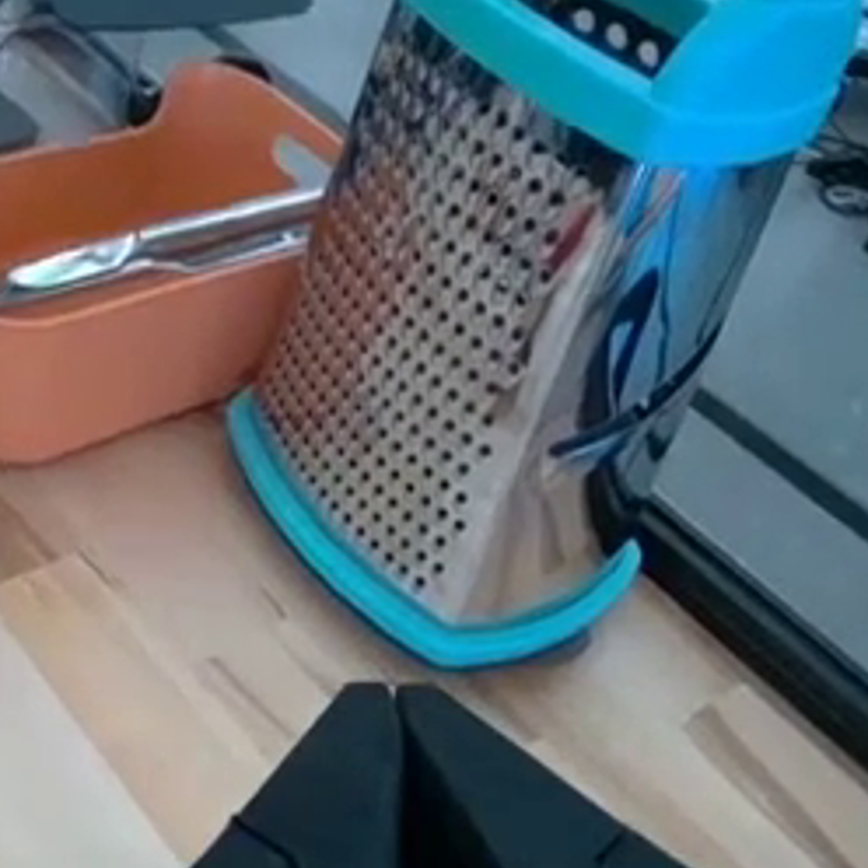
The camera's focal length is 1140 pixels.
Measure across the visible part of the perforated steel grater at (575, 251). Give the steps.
Real size ~ 12.4 cm
Endpoints: (341, 164), (724, 307)
Apparent size = sqrt((724 - 341)**2 + (307 - 164)**2) = 409 px
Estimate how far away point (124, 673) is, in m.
0.38
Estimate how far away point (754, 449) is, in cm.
202.4
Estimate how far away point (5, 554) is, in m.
0.40
